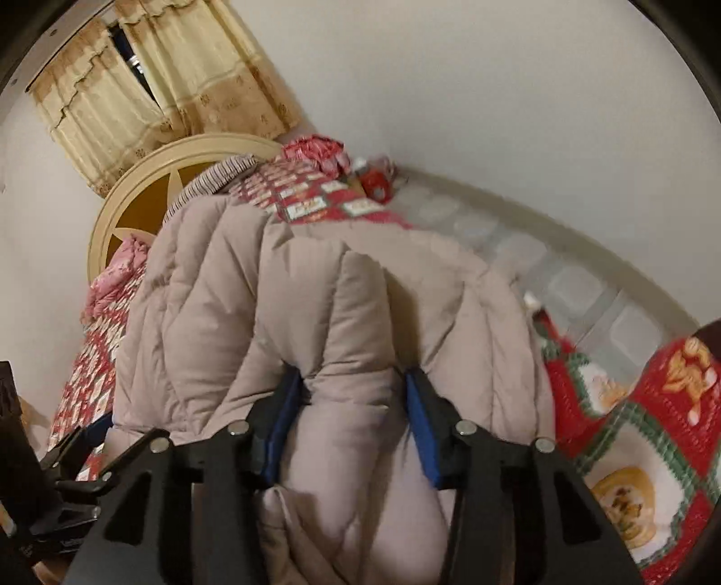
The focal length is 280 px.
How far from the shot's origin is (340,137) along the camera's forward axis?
1.571 meters

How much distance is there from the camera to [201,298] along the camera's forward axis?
0.105 meters

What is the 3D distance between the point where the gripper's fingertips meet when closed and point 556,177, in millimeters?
1005

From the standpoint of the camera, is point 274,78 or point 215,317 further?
point 274,78

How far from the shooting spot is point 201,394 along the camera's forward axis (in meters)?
0.096

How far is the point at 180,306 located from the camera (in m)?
0.109

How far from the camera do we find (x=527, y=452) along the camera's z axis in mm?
61

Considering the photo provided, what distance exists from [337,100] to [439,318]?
185.8 cm

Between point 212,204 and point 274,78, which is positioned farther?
point 274,78

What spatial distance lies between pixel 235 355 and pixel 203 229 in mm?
64

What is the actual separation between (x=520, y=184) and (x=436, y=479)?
1.162m

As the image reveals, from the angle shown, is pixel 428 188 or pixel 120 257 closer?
pixel 120 257

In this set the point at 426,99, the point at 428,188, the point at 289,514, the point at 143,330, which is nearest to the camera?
the point at 289,514

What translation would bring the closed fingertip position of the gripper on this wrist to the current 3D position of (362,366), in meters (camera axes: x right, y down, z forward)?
(0.003, -0.015, -0.035)

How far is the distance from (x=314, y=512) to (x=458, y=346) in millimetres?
84

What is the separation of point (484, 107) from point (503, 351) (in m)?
1.086

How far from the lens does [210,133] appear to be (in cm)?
122.8

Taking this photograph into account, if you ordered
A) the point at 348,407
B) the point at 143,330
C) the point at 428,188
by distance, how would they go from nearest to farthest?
the point at 348,407 < the point at 143,330 < the point at 428,188

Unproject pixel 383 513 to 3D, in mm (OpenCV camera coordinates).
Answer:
(10, 68, 70)

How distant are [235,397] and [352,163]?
62.05 inches

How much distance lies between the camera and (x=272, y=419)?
0.255 ft

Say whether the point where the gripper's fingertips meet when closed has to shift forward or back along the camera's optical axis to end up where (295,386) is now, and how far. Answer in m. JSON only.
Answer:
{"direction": "back", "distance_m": 0.033}

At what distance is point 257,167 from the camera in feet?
4.093

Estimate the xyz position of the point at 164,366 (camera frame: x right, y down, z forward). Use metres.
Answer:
(-0.084, 0.028, 0.102)

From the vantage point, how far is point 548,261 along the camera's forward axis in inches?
35.03

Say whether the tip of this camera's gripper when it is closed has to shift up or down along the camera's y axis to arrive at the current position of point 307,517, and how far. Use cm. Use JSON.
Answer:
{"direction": "down", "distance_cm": 2.7}

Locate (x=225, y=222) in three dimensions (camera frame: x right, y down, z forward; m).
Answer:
(-0.059, -0.039, 0.116)
